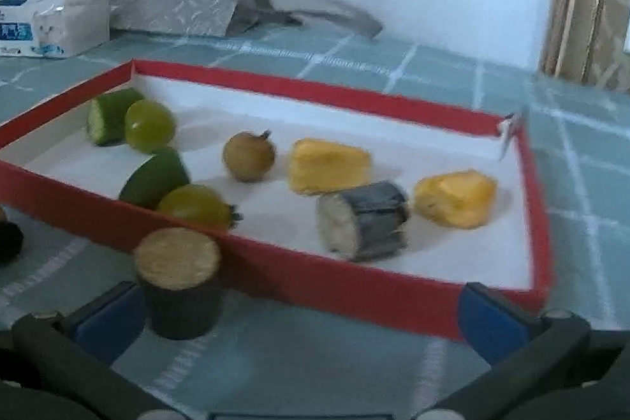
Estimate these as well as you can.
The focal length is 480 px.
the small round yellow-brown fruit at (x=249, y=155) broader than 7 cm
Return JSON.
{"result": false}
From the camera, how far is the small round yellow-brown fruit at (x=249, y=155)? Report lengths in cm. Return JSON.
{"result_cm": 27.9}
